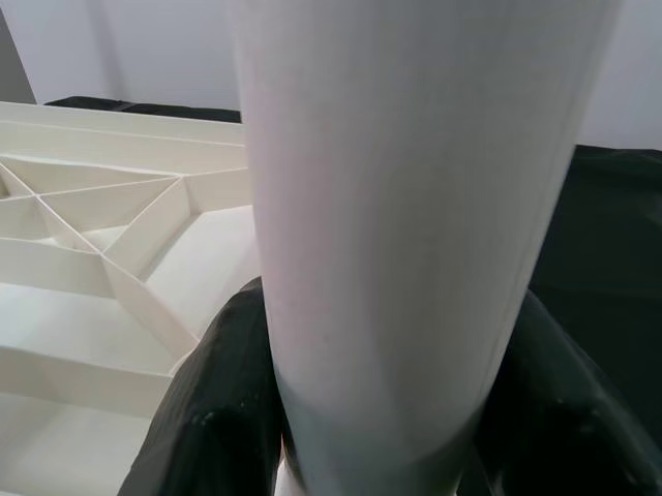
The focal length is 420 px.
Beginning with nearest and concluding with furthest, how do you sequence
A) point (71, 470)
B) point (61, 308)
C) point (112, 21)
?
point (71, 470) < point (61, 308) < point (112, 21)

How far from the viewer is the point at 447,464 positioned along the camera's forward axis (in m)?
0.063

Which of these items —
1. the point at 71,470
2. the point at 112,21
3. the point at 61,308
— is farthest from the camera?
the point at 112,21

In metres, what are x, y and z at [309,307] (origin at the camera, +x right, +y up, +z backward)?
(-0.003, -0.009, -0.053)

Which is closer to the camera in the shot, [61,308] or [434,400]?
[434,400]

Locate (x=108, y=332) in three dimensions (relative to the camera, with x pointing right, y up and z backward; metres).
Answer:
(-0.138, -0.057, -0.255)

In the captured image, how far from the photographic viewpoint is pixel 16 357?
0.737 feet

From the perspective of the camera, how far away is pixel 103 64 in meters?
0.601

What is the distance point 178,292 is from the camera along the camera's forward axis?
274mm

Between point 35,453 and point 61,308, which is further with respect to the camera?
point 61,308

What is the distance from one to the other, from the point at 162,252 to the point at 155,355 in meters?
0.092

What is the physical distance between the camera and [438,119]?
4.7cm

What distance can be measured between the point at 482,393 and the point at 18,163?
1.597ft

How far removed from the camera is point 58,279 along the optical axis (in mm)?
285

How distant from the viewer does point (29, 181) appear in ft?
1.307

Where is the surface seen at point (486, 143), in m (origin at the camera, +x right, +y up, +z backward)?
(0.018, 0.011, -0.049)

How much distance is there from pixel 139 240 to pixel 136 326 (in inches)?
2.90

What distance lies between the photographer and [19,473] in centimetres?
17.5

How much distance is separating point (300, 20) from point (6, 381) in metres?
0.257

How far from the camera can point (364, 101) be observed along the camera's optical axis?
0.154 ft

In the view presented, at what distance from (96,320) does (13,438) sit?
0.270ft

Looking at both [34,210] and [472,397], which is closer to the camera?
[472,397]
